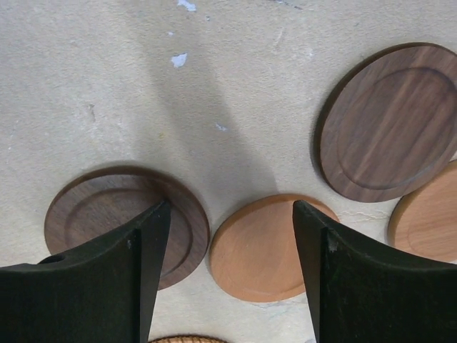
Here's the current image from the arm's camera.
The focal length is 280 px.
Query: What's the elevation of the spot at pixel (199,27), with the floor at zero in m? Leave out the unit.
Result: 0.000
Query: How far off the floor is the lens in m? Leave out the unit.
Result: 0.135
